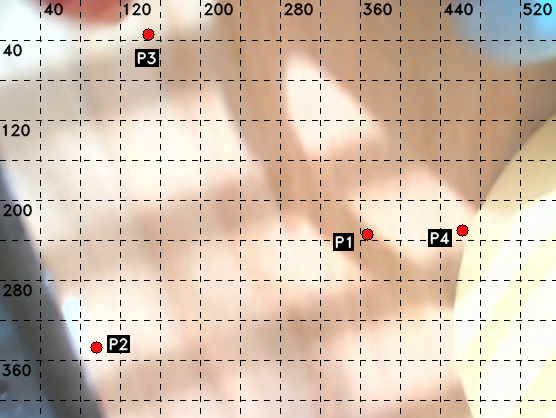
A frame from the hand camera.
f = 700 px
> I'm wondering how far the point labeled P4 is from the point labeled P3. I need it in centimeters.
That's roughly 7.5 cm.
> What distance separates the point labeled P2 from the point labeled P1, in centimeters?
Just about 6.0 cm.
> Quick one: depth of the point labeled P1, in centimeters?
I'd say 14.6 cm.
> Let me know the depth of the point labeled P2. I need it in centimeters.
About 14.4 cm from the camera.
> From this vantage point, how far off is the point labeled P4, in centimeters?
It's roughly 14.9 cm from the lens.
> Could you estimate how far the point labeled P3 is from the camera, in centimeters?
Roughly 13.4 cm from the viewpoint.
